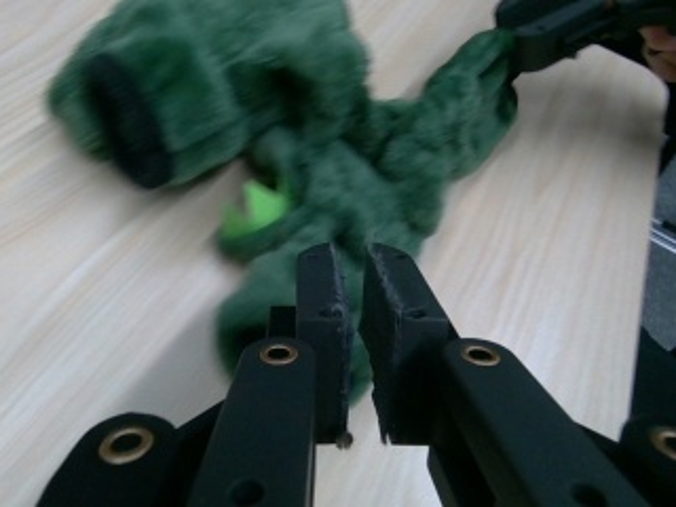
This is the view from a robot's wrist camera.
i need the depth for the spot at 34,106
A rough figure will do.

9 inches

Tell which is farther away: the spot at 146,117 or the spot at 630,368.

the spot at 630,368

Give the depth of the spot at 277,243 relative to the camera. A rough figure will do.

8 inches

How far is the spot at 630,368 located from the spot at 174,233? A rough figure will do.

9 inches

